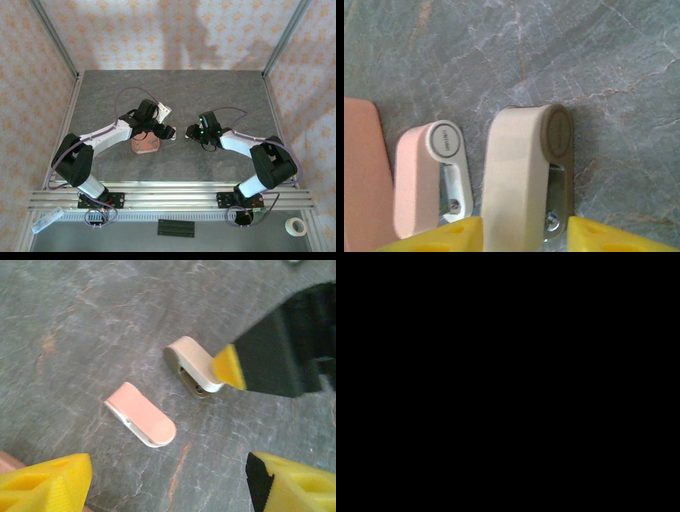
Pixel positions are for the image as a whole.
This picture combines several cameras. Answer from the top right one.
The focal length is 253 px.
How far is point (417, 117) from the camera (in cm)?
19.2
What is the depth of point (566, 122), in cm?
11.2
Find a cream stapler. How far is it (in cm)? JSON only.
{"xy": [512, 188], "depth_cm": 9.5}
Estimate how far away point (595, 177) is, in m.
0.114
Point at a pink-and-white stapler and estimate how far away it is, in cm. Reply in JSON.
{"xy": [416, 175], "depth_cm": 13.4}
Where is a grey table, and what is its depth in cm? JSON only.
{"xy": [638, 78], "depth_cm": 10.0}
